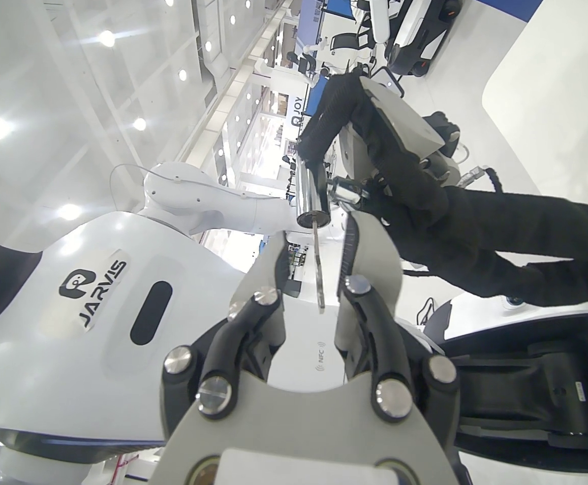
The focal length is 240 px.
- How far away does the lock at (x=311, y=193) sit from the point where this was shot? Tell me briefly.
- Around 0.13 m.
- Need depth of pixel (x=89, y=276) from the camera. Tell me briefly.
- Estimated at 0.26 m.
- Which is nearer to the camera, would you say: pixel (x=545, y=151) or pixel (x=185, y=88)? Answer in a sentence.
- It looks like pixel (x=545, y=151) is nearer.
